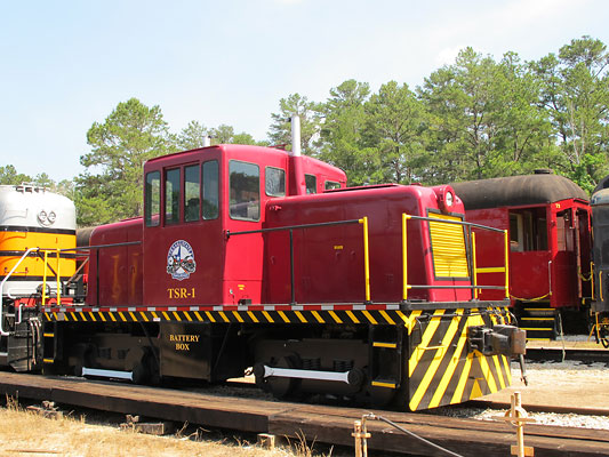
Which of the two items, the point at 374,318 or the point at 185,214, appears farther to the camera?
the point at 185,214

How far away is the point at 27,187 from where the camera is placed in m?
13.6

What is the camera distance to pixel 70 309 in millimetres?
10762

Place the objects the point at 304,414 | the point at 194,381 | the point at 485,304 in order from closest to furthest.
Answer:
the point at 304,414 → the point at 485,304 → the point at 194,381

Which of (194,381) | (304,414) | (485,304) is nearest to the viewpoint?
(304,414)

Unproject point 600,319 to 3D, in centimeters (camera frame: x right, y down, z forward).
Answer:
(660, 203, 1429)

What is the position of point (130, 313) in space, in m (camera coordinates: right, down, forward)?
(-2.64, 1.29, 9.65)

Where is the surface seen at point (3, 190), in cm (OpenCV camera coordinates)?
(-633, -81, 1340)

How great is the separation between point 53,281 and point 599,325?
471 inches

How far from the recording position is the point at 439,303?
289 inches

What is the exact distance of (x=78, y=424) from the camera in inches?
322

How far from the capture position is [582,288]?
588 inches

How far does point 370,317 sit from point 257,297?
2.23 metres

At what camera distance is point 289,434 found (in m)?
6.53

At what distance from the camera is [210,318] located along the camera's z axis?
28.1ft

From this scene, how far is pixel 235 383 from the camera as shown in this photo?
1095cm

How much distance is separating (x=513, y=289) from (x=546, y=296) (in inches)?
29.5

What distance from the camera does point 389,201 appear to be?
26.3ft

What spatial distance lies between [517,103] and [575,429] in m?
37.8

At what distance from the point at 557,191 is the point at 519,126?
26.4m

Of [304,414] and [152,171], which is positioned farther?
[152,171]

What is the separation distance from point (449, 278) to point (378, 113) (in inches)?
1508

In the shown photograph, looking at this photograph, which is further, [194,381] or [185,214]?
[194,381]
